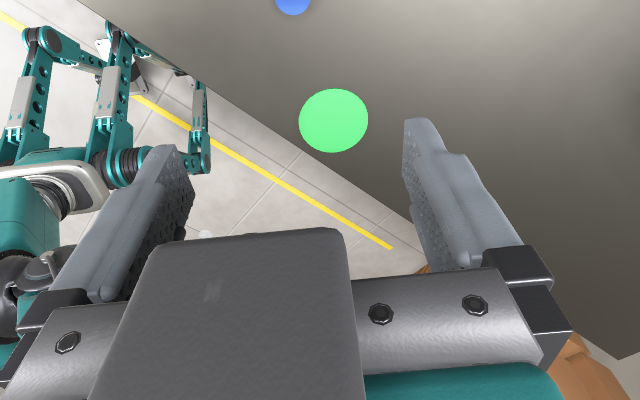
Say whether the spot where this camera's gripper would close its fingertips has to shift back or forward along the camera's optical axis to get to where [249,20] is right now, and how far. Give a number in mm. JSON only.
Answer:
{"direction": "forward", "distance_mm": 330}

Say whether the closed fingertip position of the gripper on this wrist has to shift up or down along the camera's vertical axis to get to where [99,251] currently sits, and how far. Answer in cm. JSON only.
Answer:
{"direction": "down", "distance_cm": 3.3}

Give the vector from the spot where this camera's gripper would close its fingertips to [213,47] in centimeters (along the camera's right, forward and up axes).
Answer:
(-13.9, 35.0, 19.8)

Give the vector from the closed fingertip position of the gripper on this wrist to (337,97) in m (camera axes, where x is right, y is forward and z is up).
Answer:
(0.039, 0.403, 0.142)

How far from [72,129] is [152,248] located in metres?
1.710

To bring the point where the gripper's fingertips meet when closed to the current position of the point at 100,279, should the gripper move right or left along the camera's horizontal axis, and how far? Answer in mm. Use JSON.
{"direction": "left", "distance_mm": 47}

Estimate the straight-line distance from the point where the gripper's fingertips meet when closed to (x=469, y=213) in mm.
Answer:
81

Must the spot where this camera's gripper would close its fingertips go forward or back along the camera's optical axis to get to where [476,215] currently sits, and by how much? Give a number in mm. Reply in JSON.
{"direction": "back", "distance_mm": 58}

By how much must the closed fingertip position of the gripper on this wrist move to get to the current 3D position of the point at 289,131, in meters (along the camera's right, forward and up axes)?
(-0.039, 0.439, 0.096)

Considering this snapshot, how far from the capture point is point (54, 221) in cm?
63.6

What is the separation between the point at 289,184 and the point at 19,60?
3.702 ft

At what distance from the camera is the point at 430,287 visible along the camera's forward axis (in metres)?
0.072

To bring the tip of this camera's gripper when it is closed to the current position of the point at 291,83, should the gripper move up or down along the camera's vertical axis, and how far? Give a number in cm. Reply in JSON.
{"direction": "up", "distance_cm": 15.9}

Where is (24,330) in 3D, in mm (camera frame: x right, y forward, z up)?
(-69, 84, -31)

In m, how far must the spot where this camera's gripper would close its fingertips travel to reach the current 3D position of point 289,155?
1.487

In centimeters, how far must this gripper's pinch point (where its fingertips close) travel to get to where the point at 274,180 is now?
156.2

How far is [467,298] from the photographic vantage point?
69 mm

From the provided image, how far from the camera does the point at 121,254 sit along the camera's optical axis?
4.03 inches

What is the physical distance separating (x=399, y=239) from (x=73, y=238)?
1742 millimetres

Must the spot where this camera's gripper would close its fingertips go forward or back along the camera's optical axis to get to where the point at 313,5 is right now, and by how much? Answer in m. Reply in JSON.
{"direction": "forward", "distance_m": 0.323}
